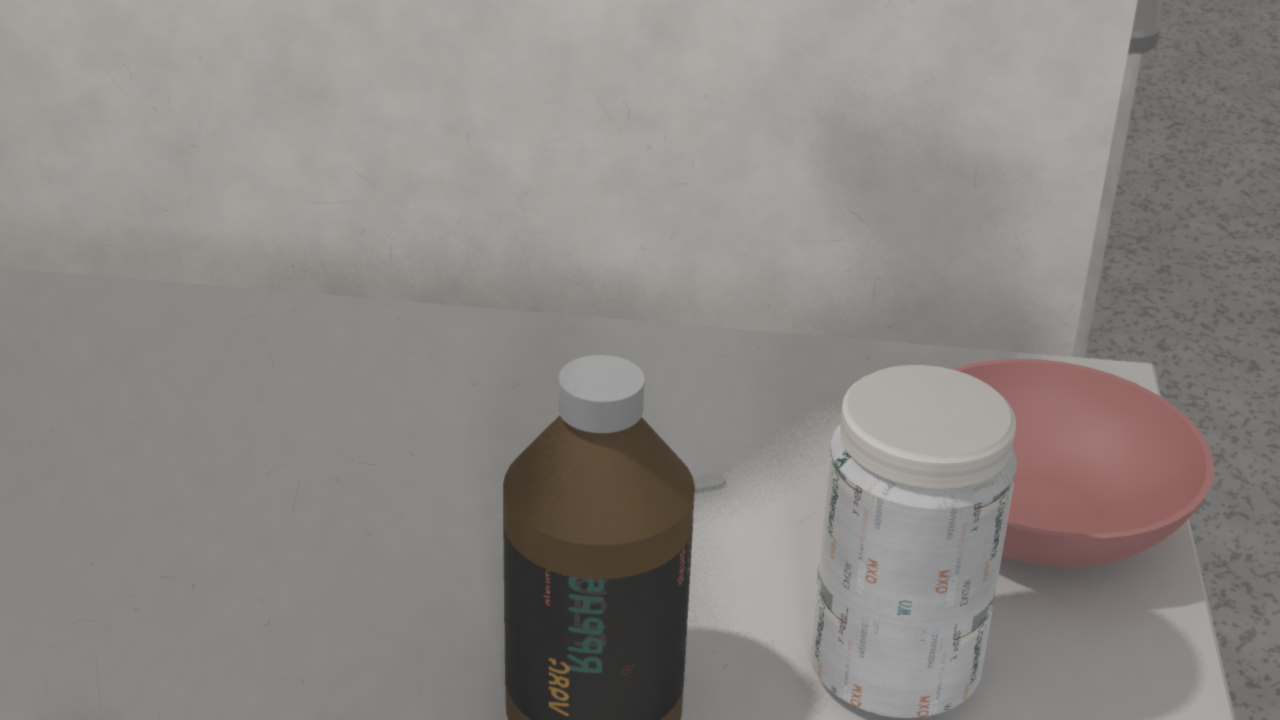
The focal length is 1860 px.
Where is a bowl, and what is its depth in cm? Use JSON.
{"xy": [1094, 463], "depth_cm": 86.3}
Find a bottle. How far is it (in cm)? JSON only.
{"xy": [597, 558], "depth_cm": 64.6}
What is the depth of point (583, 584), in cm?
65.3
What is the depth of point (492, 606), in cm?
77.7
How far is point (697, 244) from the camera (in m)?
1.28
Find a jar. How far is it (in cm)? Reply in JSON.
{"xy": [912, 539], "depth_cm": 67.4}
